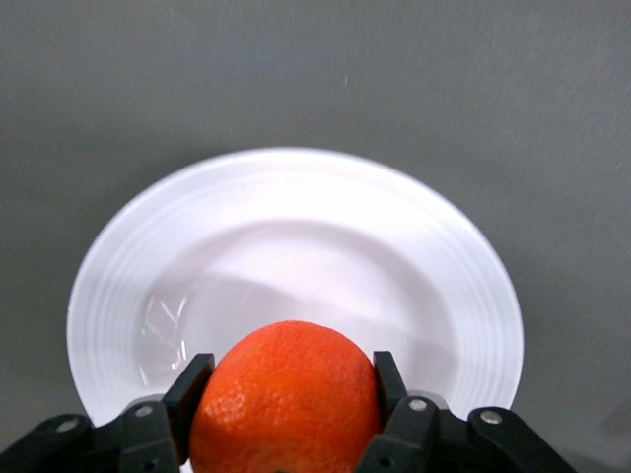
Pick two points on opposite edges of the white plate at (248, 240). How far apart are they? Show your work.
Actual size ≈ 19.8 cm
Opposite edges: (73, 289), (509, 280)
Size in pixels = √((509 - 73)² + (289 - 280)²) = 436 px
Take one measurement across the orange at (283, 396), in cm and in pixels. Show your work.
Actual size ≈ 5.8 cm
Opposite edges: (202, 396), (376, 396)
Size in pixels = 376 - 202 = 174 px
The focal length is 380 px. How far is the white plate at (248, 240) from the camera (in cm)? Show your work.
Depth = focal length · actual size / size in pixels = 380 · 19.8 / 436 = 17.3 cm
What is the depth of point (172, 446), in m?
0.089
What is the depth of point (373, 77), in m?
0.173
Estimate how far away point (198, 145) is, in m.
0.184
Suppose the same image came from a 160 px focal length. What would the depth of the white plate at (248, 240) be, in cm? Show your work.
Depth = focal length · actual size / size in pixels = 160 · 19.8 / 436 = 7.3 cm
